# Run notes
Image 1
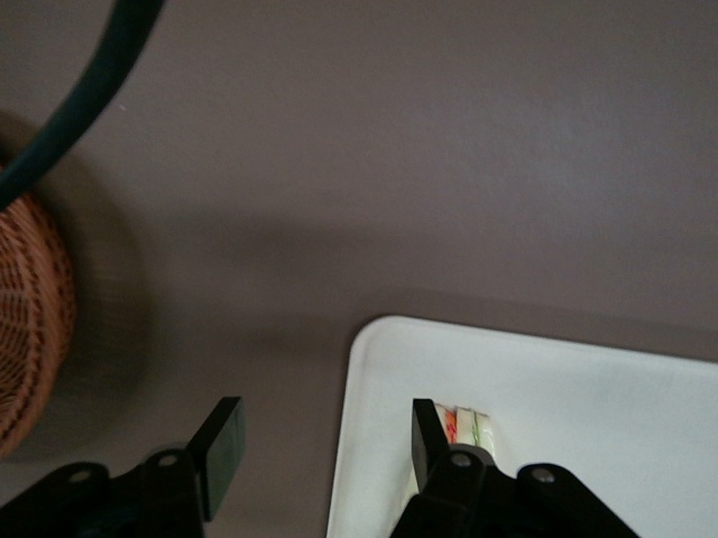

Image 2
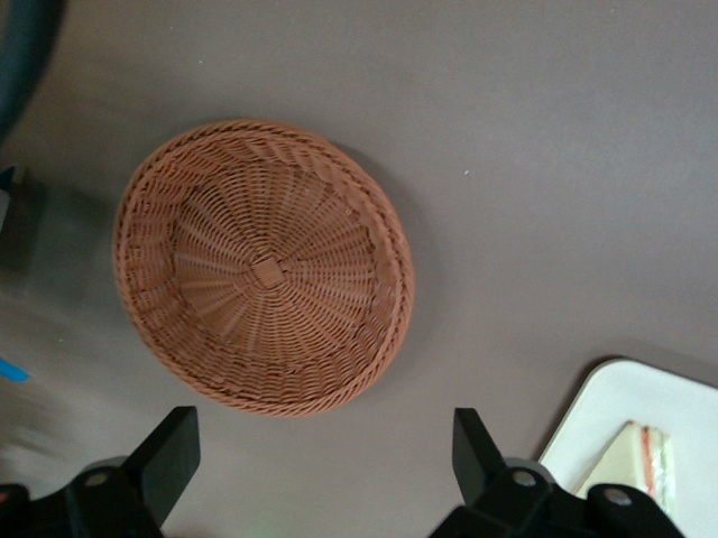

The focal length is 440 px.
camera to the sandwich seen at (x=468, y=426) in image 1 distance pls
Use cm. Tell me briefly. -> Roughly 32.8 centimetres.
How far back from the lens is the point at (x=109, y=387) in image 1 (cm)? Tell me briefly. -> Close to 35.8 centimetres.
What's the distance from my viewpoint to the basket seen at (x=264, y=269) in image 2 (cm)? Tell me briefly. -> 44.4 centimetres, roughly.
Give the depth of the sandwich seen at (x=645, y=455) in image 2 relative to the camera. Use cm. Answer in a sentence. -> The depth is 46.5 centimetres.
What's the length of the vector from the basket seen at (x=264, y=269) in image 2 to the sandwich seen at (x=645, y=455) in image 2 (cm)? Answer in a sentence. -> I get 45.2 centimetres.
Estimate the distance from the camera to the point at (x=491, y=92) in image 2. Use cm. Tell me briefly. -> Looks like 37.7 centimetres.
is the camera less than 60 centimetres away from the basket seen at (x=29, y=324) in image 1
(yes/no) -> Yes.
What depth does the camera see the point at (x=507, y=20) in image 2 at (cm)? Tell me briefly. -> 35.9 centimetres, roughly.
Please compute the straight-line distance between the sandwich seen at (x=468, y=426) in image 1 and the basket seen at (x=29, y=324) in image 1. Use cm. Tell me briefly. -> Around 31.5 centimetres.
